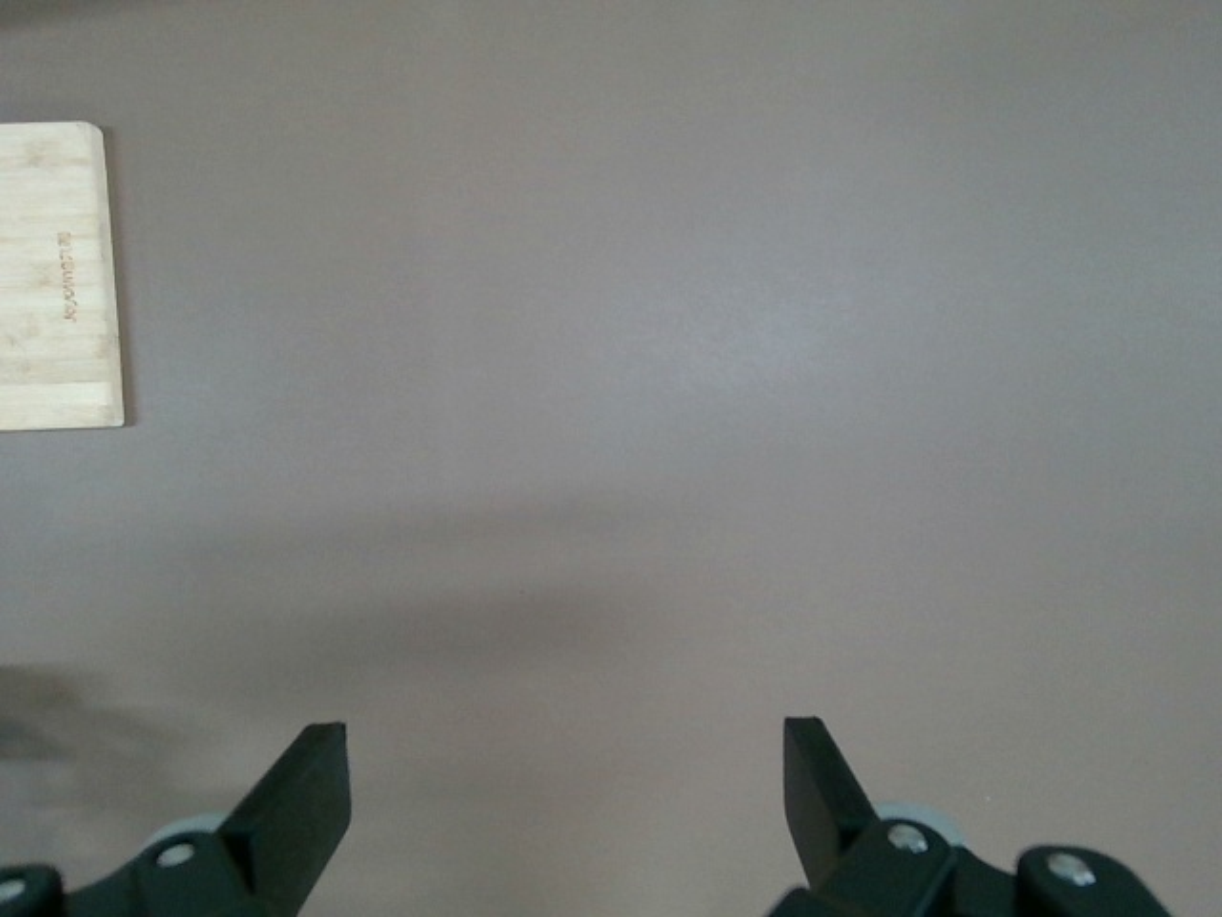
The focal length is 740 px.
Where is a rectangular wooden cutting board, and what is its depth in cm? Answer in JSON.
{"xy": [62, 377], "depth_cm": 58.5}
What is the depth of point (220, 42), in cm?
57.9
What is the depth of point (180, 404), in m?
0.598
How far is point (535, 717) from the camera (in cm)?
61.1
